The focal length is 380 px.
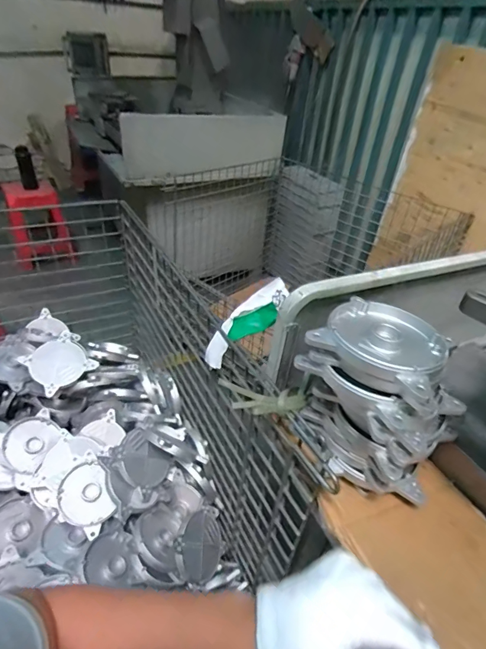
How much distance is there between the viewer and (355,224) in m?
2.171

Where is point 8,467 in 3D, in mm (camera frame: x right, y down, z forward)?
(-562, 342, 901)

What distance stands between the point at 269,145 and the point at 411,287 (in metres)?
1.735

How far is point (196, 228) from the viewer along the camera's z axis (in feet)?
5.864

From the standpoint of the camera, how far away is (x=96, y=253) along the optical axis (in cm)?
118.8

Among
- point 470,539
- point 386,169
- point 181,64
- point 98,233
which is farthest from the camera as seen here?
point 181,64

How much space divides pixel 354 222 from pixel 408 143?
533 mm

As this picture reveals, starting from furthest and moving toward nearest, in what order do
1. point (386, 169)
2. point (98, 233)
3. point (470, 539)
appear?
point (386, 169)
point (98, 233)
point (470, 539)

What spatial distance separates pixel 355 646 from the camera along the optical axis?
0.283 metres

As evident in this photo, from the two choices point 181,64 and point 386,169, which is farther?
point 181,64

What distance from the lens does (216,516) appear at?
35.68 inches

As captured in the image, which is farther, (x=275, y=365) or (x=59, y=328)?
(x=59, y=328)

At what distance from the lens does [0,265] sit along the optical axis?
108.7 centimetres

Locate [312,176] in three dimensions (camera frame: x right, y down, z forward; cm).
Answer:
(37.2, -79.0, 201.2)

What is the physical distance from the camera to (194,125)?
6.255 feet

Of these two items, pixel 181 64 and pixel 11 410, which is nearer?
pixel 11 410

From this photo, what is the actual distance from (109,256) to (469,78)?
147.3 centimetres

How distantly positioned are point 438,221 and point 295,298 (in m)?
1.374

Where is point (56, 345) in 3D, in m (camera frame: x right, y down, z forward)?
(-0.514, 0.058, 1.036)

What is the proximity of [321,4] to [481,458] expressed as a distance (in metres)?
2.390

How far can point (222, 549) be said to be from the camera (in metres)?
0.878

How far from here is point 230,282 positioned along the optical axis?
2159 millimetres

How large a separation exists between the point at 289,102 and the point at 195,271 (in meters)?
1.279
